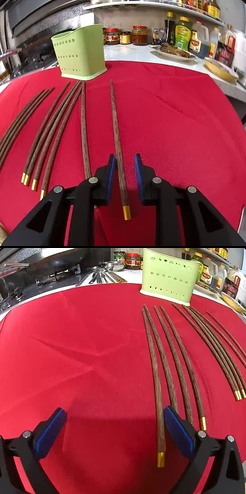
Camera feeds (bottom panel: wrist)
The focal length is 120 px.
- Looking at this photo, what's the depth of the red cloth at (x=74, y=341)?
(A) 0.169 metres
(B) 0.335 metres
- A
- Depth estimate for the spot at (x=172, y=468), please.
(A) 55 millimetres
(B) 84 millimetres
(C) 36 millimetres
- B
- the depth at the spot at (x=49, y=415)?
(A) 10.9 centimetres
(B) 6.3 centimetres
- A
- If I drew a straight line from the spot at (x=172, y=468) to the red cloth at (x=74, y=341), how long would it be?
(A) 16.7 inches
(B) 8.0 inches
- B
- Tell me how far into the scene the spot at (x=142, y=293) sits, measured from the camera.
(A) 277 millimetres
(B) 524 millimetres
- A
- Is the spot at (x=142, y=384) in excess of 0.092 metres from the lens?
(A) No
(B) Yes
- B
